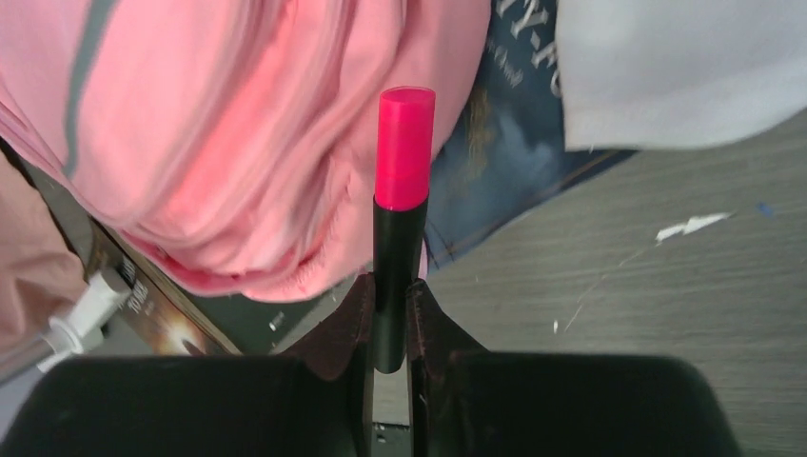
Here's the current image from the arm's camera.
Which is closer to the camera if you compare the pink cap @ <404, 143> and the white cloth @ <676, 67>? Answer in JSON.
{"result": "pink cap"}
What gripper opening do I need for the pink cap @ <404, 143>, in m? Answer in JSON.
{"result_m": 0.013}
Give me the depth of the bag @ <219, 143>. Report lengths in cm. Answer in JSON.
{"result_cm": 17.5}
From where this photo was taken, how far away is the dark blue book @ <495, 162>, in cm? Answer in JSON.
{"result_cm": 19.2}
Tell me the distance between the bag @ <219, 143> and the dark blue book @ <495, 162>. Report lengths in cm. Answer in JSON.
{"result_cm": 12.3}
